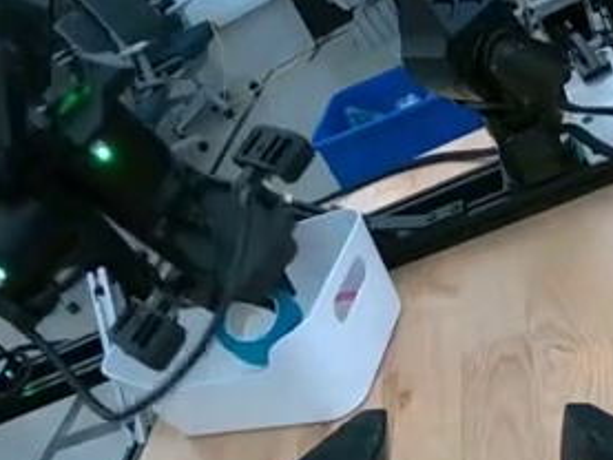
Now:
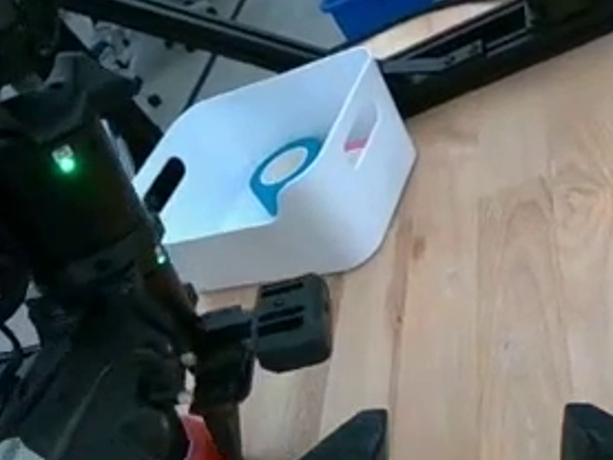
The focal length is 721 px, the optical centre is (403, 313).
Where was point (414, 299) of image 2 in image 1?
[401, 452]
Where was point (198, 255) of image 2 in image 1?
[188, 403]
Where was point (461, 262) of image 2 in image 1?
[446, 415]
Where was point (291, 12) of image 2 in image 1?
hidden
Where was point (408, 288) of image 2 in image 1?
[394, 440]
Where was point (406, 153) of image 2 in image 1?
[392, 305]
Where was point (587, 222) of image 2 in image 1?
[565, 378]
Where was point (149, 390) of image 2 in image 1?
moved
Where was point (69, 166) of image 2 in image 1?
moved
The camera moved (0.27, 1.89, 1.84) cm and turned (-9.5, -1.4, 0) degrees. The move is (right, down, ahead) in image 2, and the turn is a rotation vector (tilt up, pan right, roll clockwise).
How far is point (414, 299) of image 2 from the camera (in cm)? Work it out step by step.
In image 1: (401, 452)
Lens distortion: small
With the camera's turn undone = (401, 452) rotated by (9.5, 1.4, 0) degrees = (419, 331)
Shift in y = 331 - 299 = 32 px
Pixels from centre = 331 - 313 = 18 px
Depth = (focal length × move down - pixels from centre × move ahead) / shift = (721 × 1.89 - 18 × 1.84) / 32 = (1362.69 - 33.12) / 32 = 1329.57 / 32 = 41.5 cm
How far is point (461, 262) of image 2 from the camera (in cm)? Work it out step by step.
In image 1: (446, 415)
Lens distortion: small
With the camera's turn undone = (446, 415) rotated by (9.5, 1.4, 0) degrees = (463, 295)
Shift in y = 295 - 262 = 33 px
Pixels from centre = 295 - 313 = -18 px
Depth = (focal length × move down - pixels from centre × move ahead) / shift = (721 × 1.89 - (-18) × 1.84) / 33 = (1362.69 - (-33.12)) / 33 = 1395.81 / 33 = 42.3 cm
